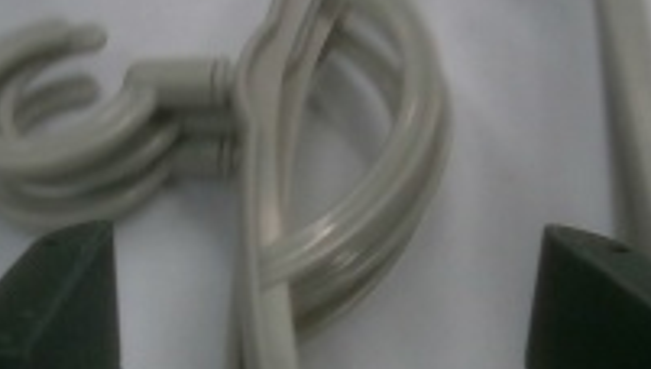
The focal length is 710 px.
(1) Which is farther from the spot the photo was taken from, the surface at (367, 302) or the surface at (568, 182)?
Solution: surface at (568, 182)
(2) Check which of the surface at (24, 331) and the surface at (409, 43) is farther from the camera.
Solution: surface at (409, 43)
(3) What depth would a depth sensor at the camera report for the surface at (474, 338)? Use inches. Number only.
Solution: 7.4
(4) What's the distance from my viewpoint to the surface at (607, 254)? Use inches. Number only.
Solution: 3.7
(5) Tell me how far it is between the surface at (409, 43) and the surface at (578, 286). Use inches. Number only.
Solution: 4.9
(6) What depth would a depth sensor at the camera report for the surface at (578, 286)? Use inches. Number only.
Solution: 3.7
(7) If you stretched a string from the surface at (474, 338) straight to the surface at (607, 254), how long would it be? Use inches. Number only.
Solution: 3.9
